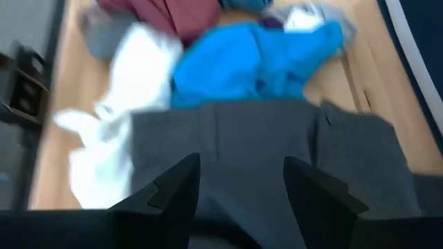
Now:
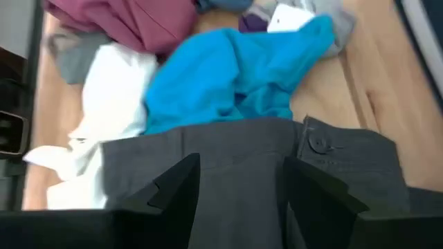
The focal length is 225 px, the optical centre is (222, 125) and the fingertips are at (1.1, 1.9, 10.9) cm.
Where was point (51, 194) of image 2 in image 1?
[72, 159]
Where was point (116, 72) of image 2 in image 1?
[146, 51]
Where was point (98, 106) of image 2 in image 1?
[127, 79]
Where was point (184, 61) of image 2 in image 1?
[211, 47]
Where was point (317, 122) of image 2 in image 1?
[332, 107]
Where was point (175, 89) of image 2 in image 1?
[202, 71]
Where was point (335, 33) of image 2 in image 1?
[342, 38]
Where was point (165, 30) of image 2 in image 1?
[194, 19]
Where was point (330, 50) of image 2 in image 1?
[337, 51]
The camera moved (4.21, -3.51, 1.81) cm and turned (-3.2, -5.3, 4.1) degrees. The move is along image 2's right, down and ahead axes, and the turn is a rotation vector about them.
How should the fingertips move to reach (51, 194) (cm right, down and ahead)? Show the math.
Match in image 1: (72, 159)
Lens distortion: small
With the camera's turn undone = (72, 159) rotated by (3.2, 5.3, -4.1) degrees = (104, 154)
Parallax in x = 104 - 51 = 53 px
Pixels from centre = 104 - 222 = -118 px
Depth = (focal length * move right - pixels from centre * move ahead) / parallax = (225 * 4.21 - (-118) * 1.81) / 53 = (947.25 - (-213.58)) / 53 = 1160.83 / 53 = 21.9 cm
Right of the camera ~ -16.9 cm
Down from the camera ~ 6.7 cm
Offset = (right, down, depth) - fingertips = (-16.9, 6.7, 21.9) - (1.1, 1.9, 10.9) = (-18.0, 4.8, 11.0) cm
Between the fingers? no
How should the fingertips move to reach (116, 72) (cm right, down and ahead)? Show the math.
Match in image 1: (146, 51)
Lens distortion: small
With the camera's turn undone = (146, 51) rotated by (3.2, 5.3, -4.1) degrees = (162, 44)
Parallax in x = 162 - 116 = 46 px
Pixels from centre = 162 - 222 = -60 px
Depth = (focal length * move right - pixels from centre * move ahead) / parallax = (225 * 4.21 - (-60) * 1.81) / 46 = (947.25 - (-108.6)) / 46 = 1055.85 / 46 = 23.0 cm
Right of the camera = (x - centre x) * depth / focal length = (116 - 222) * 23.0 / 225 = -10.8 cm
Down from the camera = (y - centre y) * depth / focal length = (72 - 125) * 23.0 / 225 = -5.4 cm
Offset = (right, down, depth) - fingertips = (-10.8, -5.4, 23.0) - (1.1, 1.9, 10.9) = (-11.9, -7.3, 12.1) cm
Between the fingers? no
